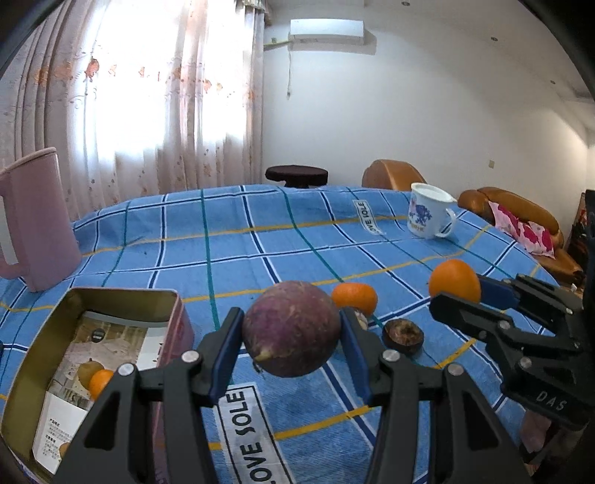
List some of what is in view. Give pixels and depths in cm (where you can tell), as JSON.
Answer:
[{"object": "tin", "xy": [37, 357]}, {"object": "purple fruit", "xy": [292, 328], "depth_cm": 9.0}, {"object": "table", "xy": [260, 231], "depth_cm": 38.4}]

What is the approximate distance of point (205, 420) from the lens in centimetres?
12.1

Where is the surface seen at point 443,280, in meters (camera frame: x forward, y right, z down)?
(0.112, 0.090, 0.015)

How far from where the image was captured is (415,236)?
1.378 feet

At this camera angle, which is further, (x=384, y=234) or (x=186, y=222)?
(x=384, y=234)

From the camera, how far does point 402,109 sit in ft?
6.174

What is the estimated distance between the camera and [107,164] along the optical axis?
0.749 meters

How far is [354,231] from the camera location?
415 mm

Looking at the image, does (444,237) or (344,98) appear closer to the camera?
(444,237)

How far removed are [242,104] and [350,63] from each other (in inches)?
50.34

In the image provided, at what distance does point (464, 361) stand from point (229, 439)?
218 millimetres

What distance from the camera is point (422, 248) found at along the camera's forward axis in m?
0.368

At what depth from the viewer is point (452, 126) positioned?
1802 millimetres

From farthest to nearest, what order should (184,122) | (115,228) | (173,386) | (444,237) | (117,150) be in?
(184,122)
(117,150)
(444,237)
(115,228)
(173,386)

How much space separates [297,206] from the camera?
417 mm

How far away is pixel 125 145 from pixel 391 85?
8.190 ft

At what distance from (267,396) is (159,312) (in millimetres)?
126

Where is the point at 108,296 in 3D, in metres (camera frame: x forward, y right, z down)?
(0.169, -0.182, 0.042)
